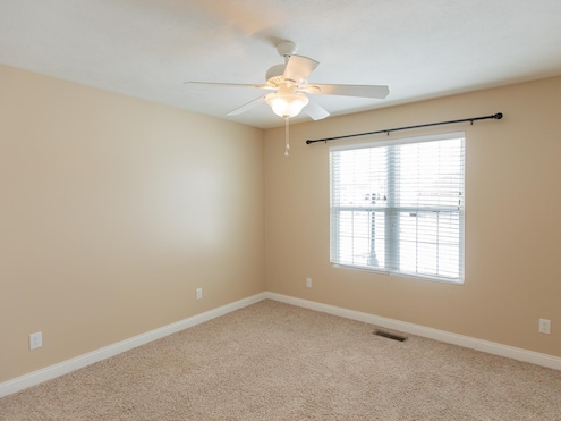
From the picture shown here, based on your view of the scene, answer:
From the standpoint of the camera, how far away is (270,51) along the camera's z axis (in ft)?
7.26

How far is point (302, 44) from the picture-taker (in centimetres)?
211

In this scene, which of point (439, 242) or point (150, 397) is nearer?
point (150, 397)

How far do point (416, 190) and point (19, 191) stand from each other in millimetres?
3462

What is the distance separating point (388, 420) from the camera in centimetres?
212

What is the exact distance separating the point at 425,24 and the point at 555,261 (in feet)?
7.20

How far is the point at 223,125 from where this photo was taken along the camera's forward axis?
411 cm

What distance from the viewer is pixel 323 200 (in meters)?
4.11

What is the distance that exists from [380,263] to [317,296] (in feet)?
3.12

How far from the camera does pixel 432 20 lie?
181 cm

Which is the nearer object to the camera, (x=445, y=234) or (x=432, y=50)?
(x=432, y=50)

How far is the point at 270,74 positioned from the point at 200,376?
2.32 metres

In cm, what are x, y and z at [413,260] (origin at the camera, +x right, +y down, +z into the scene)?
(140, 52, 347)

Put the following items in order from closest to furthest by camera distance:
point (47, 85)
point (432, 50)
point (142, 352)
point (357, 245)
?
point (432, 50) < point (47, 85) < point (142, 352) < point (357, 245)

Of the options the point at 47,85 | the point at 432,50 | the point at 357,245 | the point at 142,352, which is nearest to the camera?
the point at 432,50

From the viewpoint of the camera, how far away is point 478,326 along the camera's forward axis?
305 cm

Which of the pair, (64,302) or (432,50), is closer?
(432,50)

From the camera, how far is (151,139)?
11.1 feet

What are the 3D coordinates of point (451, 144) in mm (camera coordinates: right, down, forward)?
(1661, -637, 3174)

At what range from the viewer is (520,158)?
278 centimetres

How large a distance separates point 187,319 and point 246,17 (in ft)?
10.2

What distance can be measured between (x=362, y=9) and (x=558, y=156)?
2.11m

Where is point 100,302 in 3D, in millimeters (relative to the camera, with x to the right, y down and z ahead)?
(-1609, 821, 3055)
